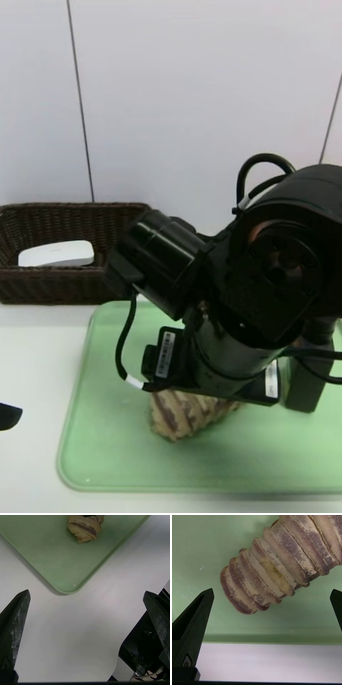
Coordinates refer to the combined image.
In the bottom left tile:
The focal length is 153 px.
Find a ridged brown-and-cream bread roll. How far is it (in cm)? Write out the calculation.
Position in the image: (85, 528)
Opposite edges: (68, 529), (100, 529)
Span in the image = 100 - 68 = 32 px
True span ≈ 5.9 cm
Depth = focal length * true span / span in the image = 153 * 5.9 / 32 = 28.2 cm
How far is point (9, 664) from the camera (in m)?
0.079
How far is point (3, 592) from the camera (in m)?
0.254
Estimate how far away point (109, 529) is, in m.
0.317
